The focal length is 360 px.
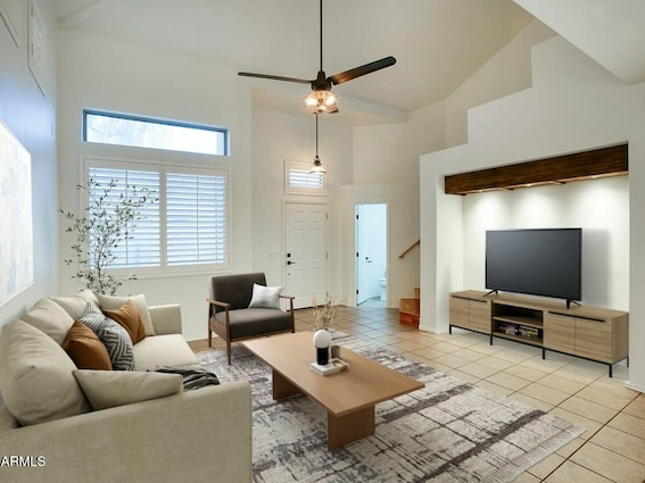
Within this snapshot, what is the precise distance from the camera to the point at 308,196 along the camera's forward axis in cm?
665

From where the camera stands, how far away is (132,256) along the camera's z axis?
14.9ft

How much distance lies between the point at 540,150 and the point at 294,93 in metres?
3.50

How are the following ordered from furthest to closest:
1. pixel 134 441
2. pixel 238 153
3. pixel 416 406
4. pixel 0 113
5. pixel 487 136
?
pixel 238 153, pixel 487 136, pixel 416 406, pixel 0 113, pixel 134 441

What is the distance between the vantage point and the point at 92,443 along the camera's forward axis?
1.40 meters

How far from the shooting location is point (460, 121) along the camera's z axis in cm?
604

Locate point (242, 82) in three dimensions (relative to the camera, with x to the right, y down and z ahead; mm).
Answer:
(-1131, -2270, 5150)

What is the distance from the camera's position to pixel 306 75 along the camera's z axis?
5.36m

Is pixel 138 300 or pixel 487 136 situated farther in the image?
pixel 487 136

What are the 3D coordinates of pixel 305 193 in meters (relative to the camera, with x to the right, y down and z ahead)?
(-0.31, -0.88, 6.60)

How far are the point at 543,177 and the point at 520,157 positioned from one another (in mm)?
332

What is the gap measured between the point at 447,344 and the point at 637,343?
6.23 ft

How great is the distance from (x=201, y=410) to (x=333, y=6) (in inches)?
180

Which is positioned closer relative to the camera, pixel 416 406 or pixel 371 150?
pixel 416 406

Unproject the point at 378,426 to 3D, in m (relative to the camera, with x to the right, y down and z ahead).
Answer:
(0.40, 1.34, 2.59)

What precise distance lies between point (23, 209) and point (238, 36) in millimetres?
3367

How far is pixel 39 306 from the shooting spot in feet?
7.63

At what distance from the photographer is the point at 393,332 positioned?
5221 millimetres

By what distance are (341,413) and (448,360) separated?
2345 millimetres

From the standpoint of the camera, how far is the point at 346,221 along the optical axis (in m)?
7.04

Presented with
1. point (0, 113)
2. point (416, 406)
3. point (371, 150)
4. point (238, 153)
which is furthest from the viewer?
point (371, 150)

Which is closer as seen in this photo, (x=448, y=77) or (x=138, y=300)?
(x=138, y=300)

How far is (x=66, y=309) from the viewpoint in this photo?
2576 millimetres
